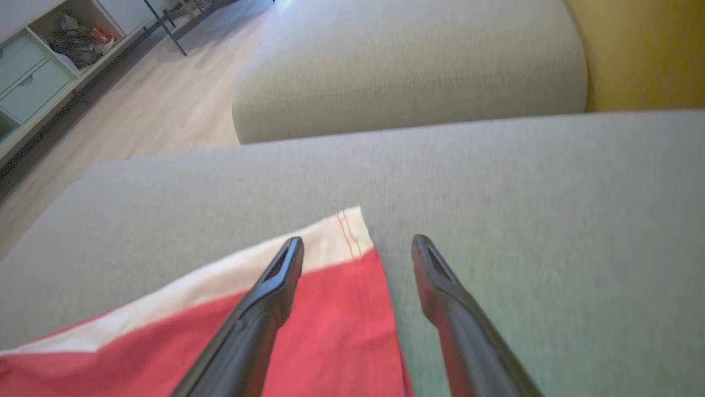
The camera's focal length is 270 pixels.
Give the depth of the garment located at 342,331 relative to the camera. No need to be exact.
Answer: 15 centimeters
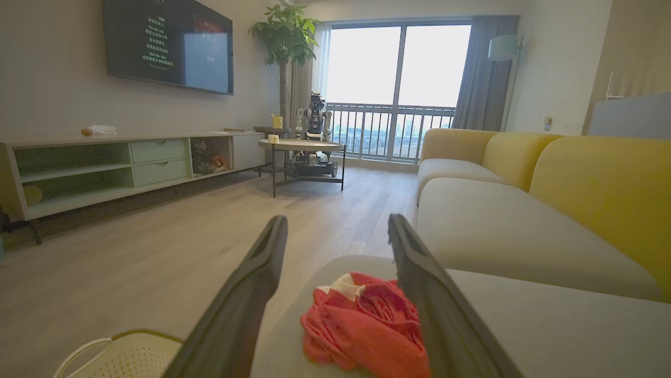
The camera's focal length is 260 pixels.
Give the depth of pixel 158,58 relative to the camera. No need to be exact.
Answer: 190 centimeters
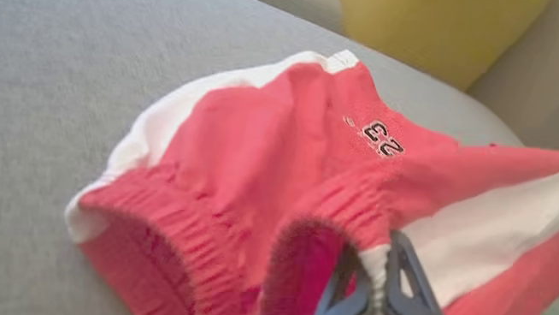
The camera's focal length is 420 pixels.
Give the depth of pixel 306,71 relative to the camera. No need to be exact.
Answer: 30 centimeters
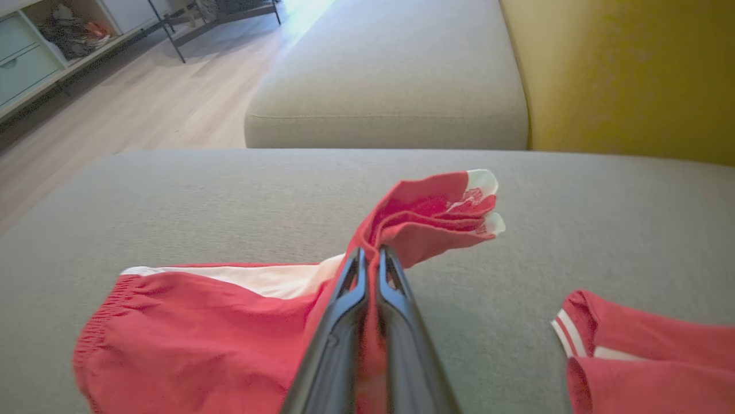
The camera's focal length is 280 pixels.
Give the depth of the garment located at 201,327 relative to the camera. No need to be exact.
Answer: 20 centimeters
